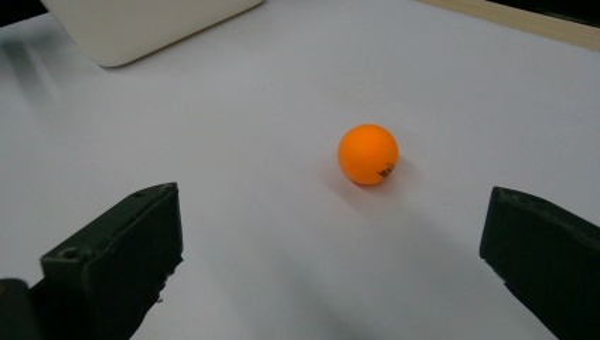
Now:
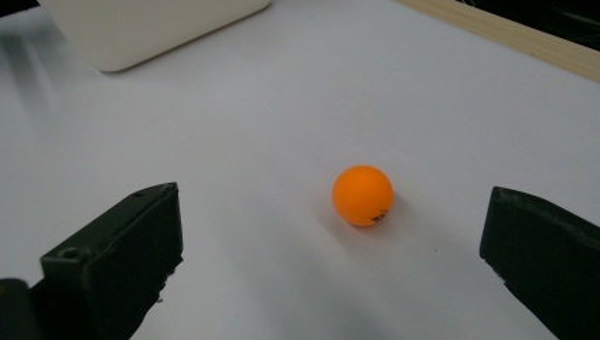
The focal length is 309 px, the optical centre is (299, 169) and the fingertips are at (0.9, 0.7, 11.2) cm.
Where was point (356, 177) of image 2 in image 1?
[361, 136]
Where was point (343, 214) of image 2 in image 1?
[348, 172]
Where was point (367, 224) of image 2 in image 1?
[372, 182]
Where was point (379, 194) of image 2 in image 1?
[385, 149]
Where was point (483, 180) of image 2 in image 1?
[486, 139]
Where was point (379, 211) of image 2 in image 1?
[386, 165]
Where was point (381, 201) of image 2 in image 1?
[387, 156]
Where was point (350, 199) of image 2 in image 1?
[355, 155]
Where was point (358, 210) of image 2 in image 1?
[364, 166]
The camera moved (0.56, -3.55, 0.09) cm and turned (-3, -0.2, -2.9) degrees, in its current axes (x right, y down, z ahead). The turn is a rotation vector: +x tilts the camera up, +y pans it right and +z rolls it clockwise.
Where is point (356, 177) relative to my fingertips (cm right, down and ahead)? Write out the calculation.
Match in image 1: (361, 136)
Lens distortion: small
With the camera's turn undone = (361, 136) rotated by (3, 0.2, 2.9) degrees = (365, 123)
Parallax in y = 123 - 177 = -54 px
Pixels from centre = 123 - 169 = -46 px
Depth = (focal length * move down - pixels from centre * move ahead) / parallax = (309 * (-3.55) - (-46) * 0.09) / (-54) = (-1096.95 - (-4.14)) / (-54) = -1092.81 / (-54) = 20.2 cm
Right of the camera = (x - centre x) * depth / focal length = (356 - 299) * 20.2 / 309 = 3.7 cm
Down from the camera = (y - centre y) * depth / focal length = (177 - 169) * 20.2 / 309 = 0.5 cm
Offset = (right, down, depth) - fingertips = (3.7, 0.5, 20.2) - (0.9, 0.7, 11.2) = (2.8, -0.2, 9.0) cm
If I closed now, would that point be between the fingertips? no
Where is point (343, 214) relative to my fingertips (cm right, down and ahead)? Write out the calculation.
Match in image 1: (348, 172)
Lens distortion: small
With the camera's turn undone = (348, 172) rotated by (3, 0.2, 2.9) degrees = (349, 158)
Parallax in y = 158 - 214 = -56 px
Pixels from centre = 158 - 169 = -11 px
Depth = (focal length * move down - pixels from centre * move ahead) / parallax = (309 * (-3.55) - (-11) * 0.09) / (-56) = (-1096.95 - (-0.99)) / (-56) = -1095.96 / (-56) = 19.6 cm
Right of the camera = (x - centre x) * depth / focal length = (343 - 299) * 19.6 / 309 = 2.8 cm
Down from the camera = (y - centre y) * depth / focal length = (214 - 169) * 19.6 / 309 = 2.9 cm
Offset = (right, down, depth) - fingertips = (2.8, 2.9, 19.6) - (0.9, 0.7, 11.2) = (1.9, 2.2, 8.4) cm
If I closed now, would that point be between the fingertips? no
